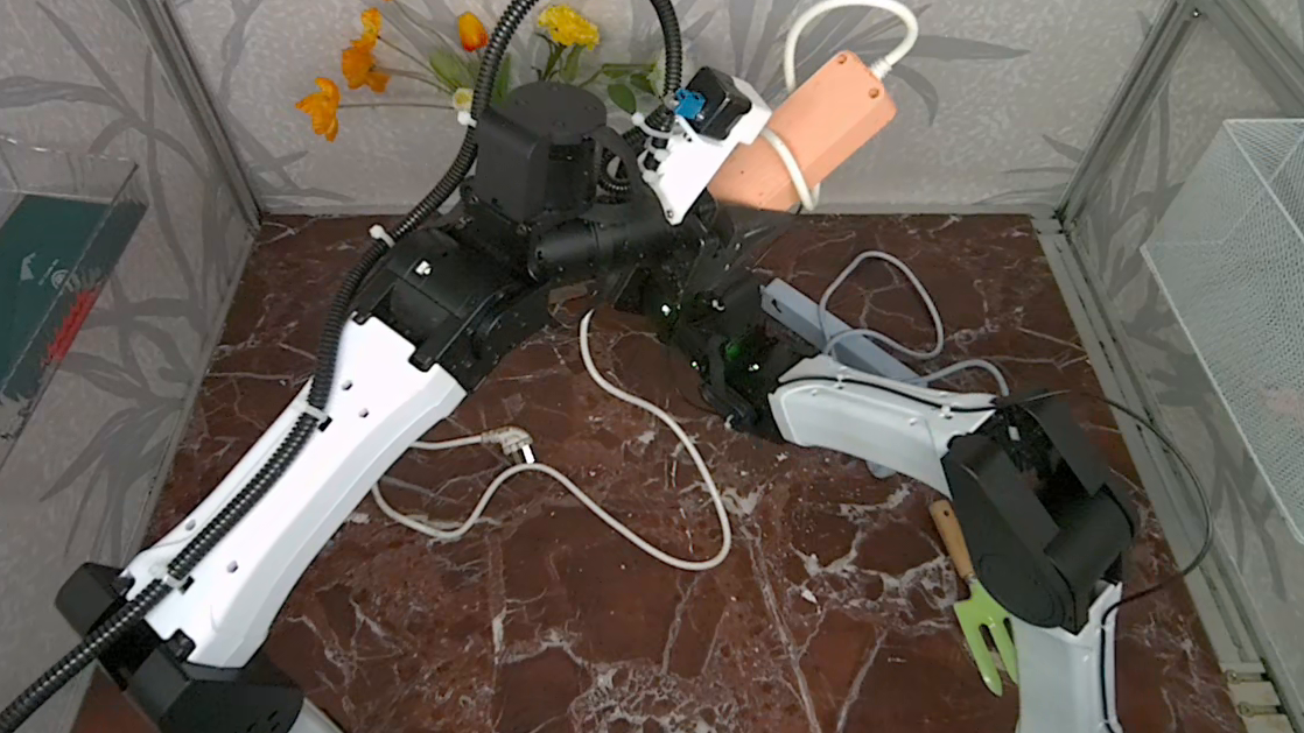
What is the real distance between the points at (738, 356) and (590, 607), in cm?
33.0
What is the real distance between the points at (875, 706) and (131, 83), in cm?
104.0
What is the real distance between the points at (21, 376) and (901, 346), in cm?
89.1
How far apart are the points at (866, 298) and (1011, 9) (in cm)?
39.4
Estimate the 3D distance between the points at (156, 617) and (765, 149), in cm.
43.3
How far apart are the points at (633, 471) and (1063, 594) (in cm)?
52.8
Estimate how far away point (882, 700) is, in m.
0.82
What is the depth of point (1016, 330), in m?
1.10
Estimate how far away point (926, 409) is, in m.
0.59
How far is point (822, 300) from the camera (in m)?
1.07
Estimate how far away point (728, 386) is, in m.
0.72
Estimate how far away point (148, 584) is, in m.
0.41
